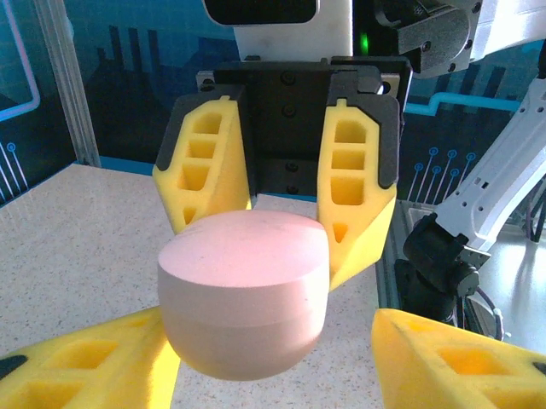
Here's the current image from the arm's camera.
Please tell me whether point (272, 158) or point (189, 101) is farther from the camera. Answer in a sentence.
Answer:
Of point (272, 158) and point (189, 101), the camera is farther from point (272, 158).
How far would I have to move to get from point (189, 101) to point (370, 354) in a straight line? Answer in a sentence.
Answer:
The distance separating point (189, 101) and point (370, 354) is roughly 40.2 centimeters.
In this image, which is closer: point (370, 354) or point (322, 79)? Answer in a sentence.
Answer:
Of point (370, 354) and point (322, 79), the one in front from the camera's view is point (322, 79).
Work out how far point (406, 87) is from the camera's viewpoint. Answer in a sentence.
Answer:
From the viewpoint of this photo, point (406, 87) is 14.0 centimeters away.
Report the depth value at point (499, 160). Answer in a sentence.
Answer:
The z-distance from the camera to point (499, 160) is 35.8 centimeters.
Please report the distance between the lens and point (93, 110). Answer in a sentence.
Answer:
From the look of it, point (93, 110) is 78.5 centimeters from the camera.
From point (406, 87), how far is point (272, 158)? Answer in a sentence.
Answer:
Point (406, 87) and point (272, 158) sit about 6.7 centimeters from each other.
